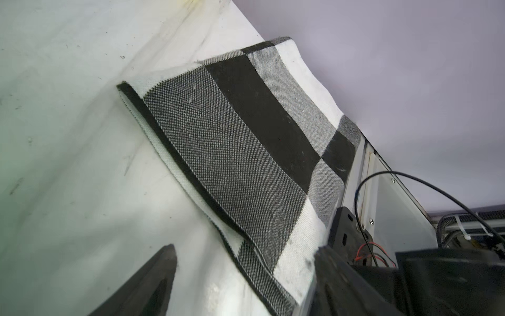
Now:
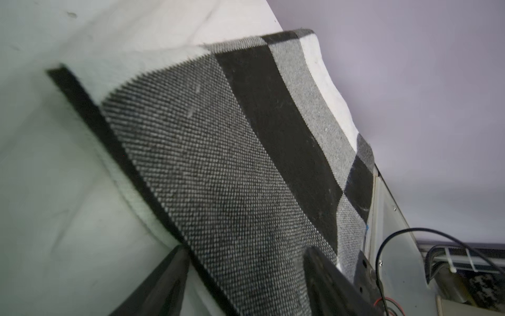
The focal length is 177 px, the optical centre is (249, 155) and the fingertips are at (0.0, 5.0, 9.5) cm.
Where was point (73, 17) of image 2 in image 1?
[123, 58]
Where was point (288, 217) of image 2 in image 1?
[265, 167]
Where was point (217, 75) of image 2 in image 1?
[207, 78]
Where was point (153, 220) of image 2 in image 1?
[172, 164]
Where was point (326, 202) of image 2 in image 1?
[297, 159]
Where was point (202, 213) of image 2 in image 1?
[201, 158]
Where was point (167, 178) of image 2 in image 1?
[179, 136]
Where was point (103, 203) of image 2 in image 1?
[145, 153]
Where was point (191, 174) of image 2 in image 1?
[193, 136]
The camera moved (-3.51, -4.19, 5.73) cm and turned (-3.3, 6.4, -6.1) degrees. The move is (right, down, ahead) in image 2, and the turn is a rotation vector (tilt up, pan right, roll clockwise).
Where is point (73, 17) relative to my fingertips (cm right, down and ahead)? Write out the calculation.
Same point in image 1: (123, 58)
Lens distortion: small
Without the rotation = (123, 58) rotated by (3.3, -6.4, 6.1) degrees = (98, 19)
Parallax in x = 98 - 73 = 25 px
Pixels from centre = 98 - 249 = -151 px
Depth = (focal length * move right - pixels from centre * move ahead) / parallax = (177 * (-3.51) - (-151) * 5.73) / 25 = (-621.27 - (-865.23)) / 25 = 243.96 / 25 = 9.8 cm
Right of the camera ~ -9.8 cm
Down from the camera ~ -7.2 cm
Offset = (right, down, depth) - fingertips = (-9.8, -7.2, 9.8) - (0.0, 5.0, 9.5) = (-9.8, -12.2, 0.3) cm
Would the fingertips close on that exact spot? no
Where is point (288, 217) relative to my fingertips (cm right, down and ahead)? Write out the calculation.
Same point in image 1: (265, 167)
Lens distortion: small
Without the rotation = (265, 167) rotated by (3.3, -6.4, 6.1) degrees = (244, 157)
Parallax in y = 157 - 217 = -60 px
Pixels from centre = 157 - 155 = 2 px
Depth = (focal length * move down - pixels from centre * move ahead) / parallax = (177 * (-4.19) - 2 * 5.73) / (-60) = (-741.63 - 11.46) / (-60) = -753.09 / (-60) = 12.6 cm
Right of the camera ~ 2.7 cm
Down from the camera ~ 4.1 cm
Offset = (right, down, depth) - fingertips = (2.7, 4.1, 12.6) - (0.0, 5.0, 9.5) = (2.7, -0.9, 3.1) cm
Would the fingertips close on that exact spot? no
